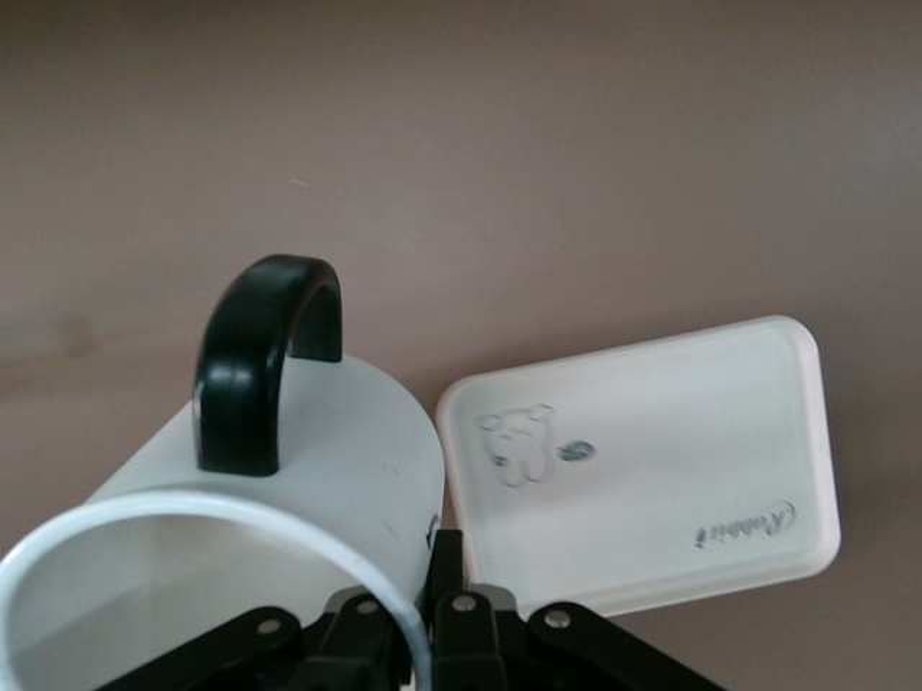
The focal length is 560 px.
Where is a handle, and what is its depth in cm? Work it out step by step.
Pixel: (283, 305)
Edge pixels: (252, 475), (284, 256)
Size in the image = sqrt((284 - 252)^2 + (475 - 256)^2) = 221 px
Physical size ≈ 4.6 cm
Depth = focal length * physical size / size in the image = 560 * 4.6 / 221 = 11.7 cm
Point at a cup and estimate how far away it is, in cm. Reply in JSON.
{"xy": [285, 490], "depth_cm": 10.7}
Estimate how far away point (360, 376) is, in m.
0.160
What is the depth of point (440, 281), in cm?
43.8
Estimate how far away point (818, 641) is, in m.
0.476
